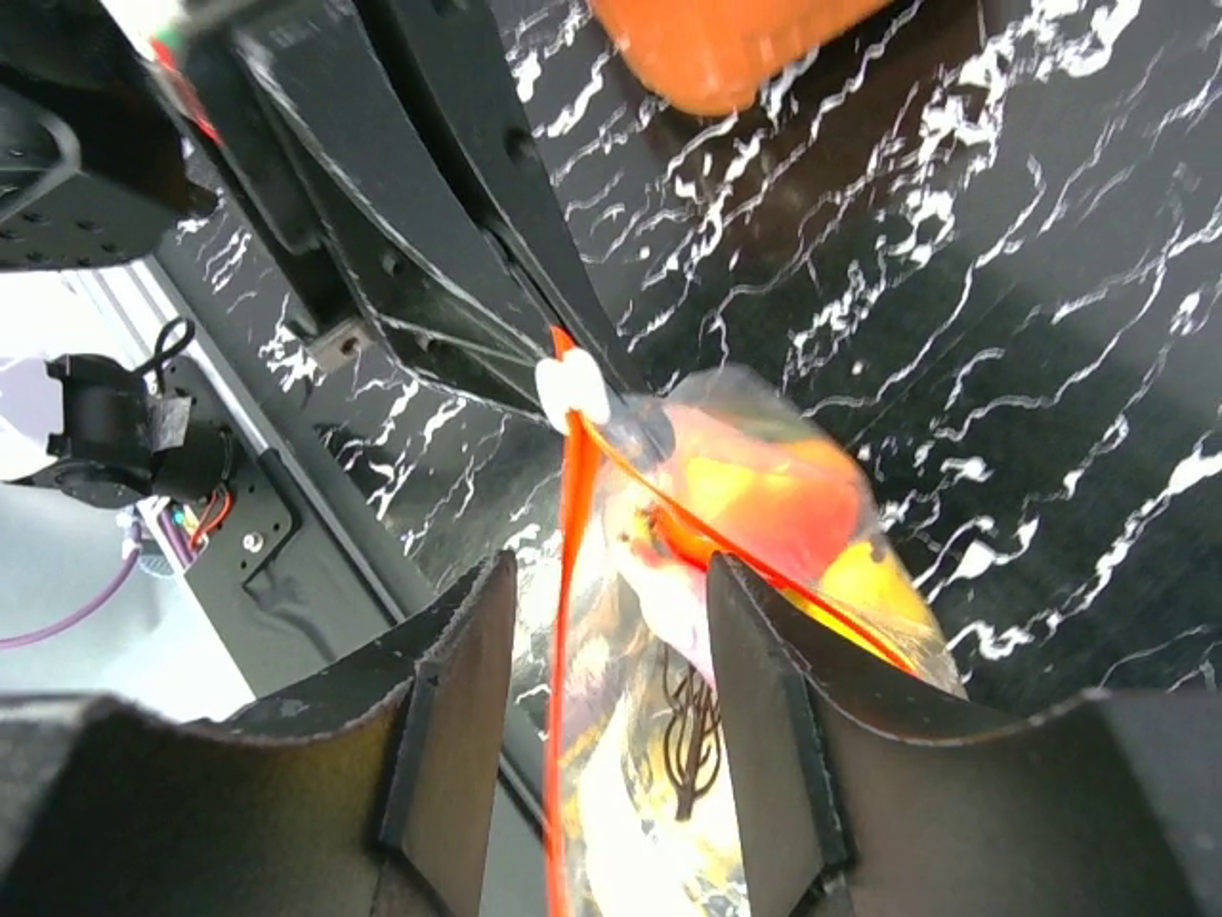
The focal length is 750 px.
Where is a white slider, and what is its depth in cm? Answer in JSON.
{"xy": [569, 383], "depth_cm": 17.2}
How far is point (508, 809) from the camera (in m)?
0.46
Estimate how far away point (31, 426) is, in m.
0.42
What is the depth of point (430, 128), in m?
0.16
